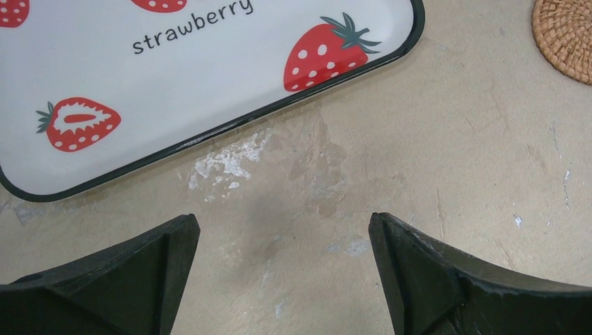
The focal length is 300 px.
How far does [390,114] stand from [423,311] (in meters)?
0.177

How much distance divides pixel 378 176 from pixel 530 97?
0.142m

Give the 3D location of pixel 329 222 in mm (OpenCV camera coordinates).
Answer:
(22, 40, 229)

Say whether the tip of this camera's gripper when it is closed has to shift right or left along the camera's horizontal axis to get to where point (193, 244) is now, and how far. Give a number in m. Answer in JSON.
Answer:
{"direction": "left", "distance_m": 0.044}

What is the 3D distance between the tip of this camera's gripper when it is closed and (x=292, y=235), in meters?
0.084

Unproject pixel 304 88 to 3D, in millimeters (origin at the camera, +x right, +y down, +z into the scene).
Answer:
(3, -63, 233)

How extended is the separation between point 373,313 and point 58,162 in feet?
0.890

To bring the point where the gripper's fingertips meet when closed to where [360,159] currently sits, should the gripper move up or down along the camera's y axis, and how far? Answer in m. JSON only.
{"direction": "up", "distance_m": 0.034}

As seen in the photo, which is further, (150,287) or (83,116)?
(83,116)

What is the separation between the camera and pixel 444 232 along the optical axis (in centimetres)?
22.6

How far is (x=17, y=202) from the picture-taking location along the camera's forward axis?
0.780 ft

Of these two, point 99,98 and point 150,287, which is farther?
point 99,98

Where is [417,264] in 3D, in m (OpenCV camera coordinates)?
(0.038, 0.031, 0.097)

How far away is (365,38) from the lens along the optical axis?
0.248m

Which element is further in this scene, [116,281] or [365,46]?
[365,46]

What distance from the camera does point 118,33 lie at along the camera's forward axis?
25.5 centimetres

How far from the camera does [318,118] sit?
0.242 m

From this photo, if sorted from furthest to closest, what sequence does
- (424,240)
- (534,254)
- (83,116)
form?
(83,116), (534,254), (424,240)

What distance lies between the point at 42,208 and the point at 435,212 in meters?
0.310

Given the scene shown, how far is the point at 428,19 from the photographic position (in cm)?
25.3

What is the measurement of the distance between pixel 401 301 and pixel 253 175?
0.499 feet

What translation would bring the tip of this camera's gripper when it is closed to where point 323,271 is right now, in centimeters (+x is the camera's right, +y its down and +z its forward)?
(2.5, 5.0, 7.6)

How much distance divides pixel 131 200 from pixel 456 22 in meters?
0.306

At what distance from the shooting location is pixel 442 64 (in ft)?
0.810

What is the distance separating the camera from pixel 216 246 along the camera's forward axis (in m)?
0.229

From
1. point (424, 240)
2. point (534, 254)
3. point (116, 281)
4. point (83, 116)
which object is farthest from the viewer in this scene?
point (83, 116)

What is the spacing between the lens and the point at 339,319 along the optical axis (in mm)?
218
